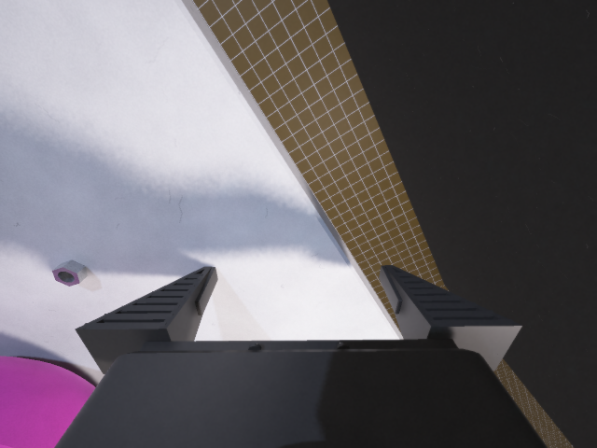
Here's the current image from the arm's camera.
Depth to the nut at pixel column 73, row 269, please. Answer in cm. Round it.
14 cm or so.

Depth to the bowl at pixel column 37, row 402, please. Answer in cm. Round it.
14 cm or so.

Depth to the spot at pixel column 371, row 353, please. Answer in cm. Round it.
9 cm or so.

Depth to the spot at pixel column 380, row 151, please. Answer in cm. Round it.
91 cm or so.

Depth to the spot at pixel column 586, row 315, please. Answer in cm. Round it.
35 cm or so.

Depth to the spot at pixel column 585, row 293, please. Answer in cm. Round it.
33 cm or so.

